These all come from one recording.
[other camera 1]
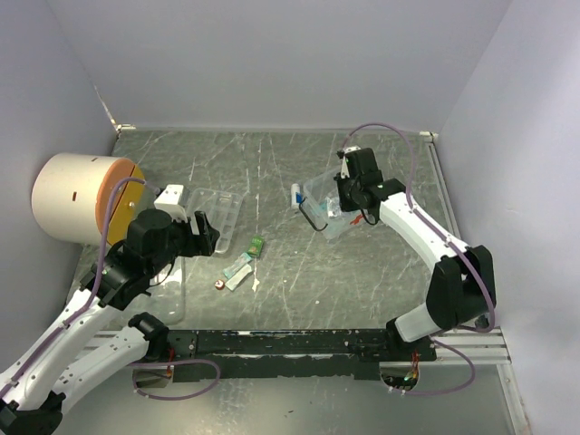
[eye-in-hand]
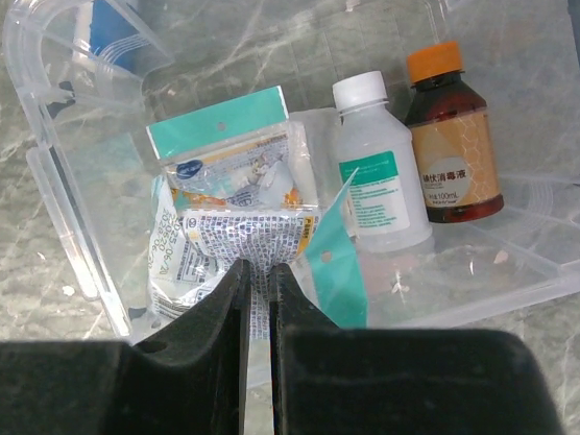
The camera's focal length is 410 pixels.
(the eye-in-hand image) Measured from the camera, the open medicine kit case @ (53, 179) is 0.152 m away.
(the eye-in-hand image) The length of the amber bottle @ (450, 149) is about 0.098 m.
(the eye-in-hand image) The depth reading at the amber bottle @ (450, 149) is 0.225 m.
